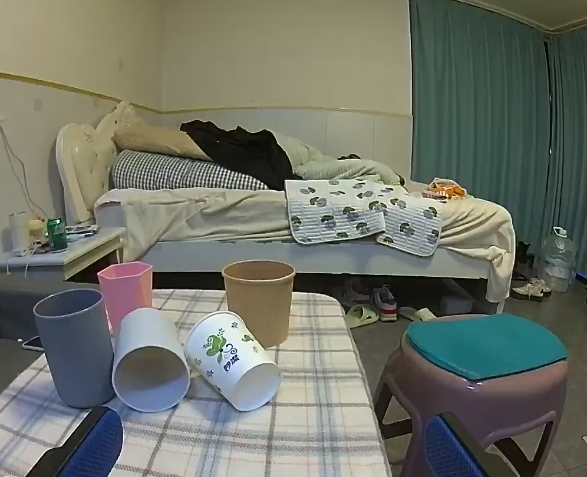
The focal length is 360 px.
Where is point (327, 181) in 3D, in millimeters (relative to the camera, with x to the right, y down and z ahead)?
(157, -263, 1652)

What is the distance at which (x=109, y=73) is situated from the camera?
1.855 meters

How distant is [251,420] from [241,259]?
123.0cm

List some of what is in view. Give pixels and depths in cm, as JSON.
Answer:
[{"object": "plain white cup", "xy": [149, 361], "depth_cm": 31.0}, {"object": "tan cup", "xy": [259, 298], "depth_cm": 39.9}, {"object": "teal cushion", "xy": [481, 364], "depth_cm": 45.5}, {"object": "white flower-print cup", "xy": [230, 357], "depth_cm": 29.3}, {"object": "grey cup", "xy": [77, 346], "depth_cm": 26.1}, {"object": "pink cup", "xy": [127, 287], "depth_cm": 38.2}]

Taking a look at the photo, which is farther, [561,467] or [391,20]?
[391,20]

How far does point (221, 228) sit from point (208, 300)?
0.965 m

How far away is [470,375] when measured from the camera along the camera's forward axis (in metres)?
0.427

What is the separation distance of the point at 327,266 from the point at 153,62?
2251mm

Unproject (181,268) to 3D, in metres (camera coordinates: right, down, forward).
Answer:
(-0.478, 0.118, 1.500)

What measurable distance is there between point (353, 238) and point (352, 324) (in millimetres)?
402

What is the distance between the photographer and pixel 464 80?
281.8 cm

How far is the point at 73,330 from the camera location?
0.257 m

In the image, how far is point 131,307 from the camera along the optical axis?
1.274ft

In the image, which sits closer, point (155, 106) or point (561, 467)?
point (561, 467)

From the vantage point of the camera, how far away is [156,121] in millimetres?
2702

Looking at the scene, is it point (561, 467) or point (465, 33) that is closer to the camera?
point (561, 467)

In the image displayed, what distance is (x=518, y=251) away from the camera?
2.883 meters

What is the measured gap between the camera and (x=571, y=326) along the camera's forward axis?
1631 mm
